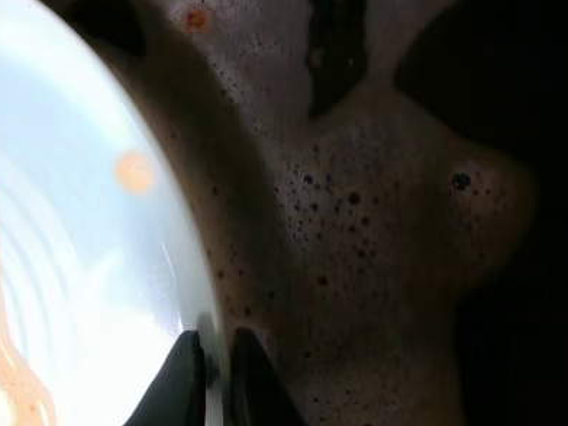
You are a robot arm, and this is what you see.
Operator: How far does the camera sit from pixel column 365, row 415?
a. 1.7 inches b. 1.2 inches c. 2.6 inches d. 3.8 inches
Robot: d.
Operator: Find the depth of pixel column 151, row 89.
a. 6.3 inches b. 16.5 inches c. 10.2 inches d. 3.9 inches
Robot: d.
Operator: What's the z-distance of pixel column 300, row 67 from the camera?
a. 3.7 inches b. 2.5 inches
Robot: a.
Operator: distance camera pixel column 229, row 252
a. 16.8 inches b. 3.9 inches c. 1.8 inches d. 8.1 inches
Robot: b.
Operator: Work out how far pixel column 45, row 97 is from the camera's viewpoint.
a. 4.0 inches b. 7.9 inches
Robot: a.
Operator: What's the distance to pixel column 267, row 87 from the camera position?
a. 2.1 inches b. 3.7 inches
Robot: b.
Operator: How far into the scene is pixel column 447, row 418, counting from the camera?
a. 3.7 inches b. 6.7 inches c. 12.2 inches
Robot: a.
